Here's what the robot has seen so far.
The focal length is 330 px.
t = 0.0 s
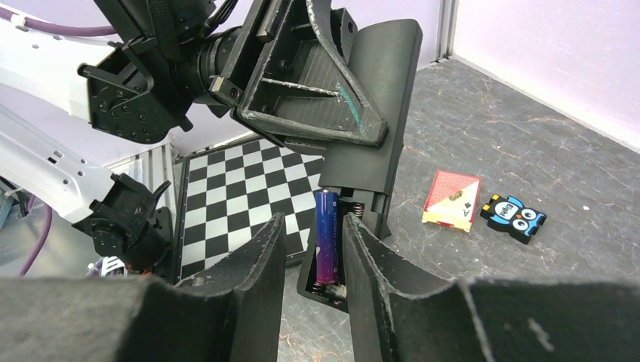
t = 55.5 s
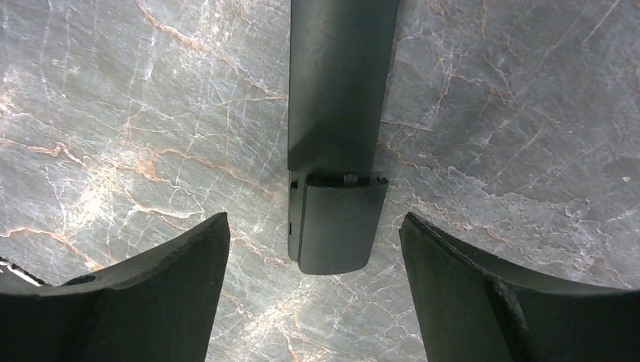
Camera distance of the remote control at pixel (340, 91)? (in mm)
126 mm

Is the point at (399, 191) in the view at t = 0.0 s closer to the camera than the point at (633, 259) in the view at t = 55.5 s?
no

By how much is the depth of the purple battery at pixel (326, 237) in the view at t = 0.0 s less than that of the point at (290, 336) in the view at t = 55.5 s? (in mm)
72 mm

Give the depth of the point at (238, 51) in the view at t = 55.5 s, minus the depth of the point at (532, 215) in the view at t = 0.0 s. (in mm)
-297 mm

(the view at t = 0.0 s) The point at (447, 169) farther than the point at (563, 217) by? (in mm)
99 mm

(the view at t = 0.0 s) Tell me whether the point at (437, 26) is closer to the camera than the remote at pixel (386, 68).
no

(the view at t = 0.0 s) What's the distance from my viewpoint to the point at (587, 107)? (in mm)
568 mm

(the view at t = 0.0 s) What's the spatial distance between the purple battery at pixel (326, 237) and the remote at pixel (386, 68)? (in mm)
89 mm

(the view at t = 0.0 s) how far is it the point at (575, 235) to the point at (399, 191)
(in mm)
235 mm

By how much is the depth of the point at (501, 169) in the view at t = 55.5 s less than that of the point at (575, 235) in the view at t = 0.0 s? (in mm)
274 mm

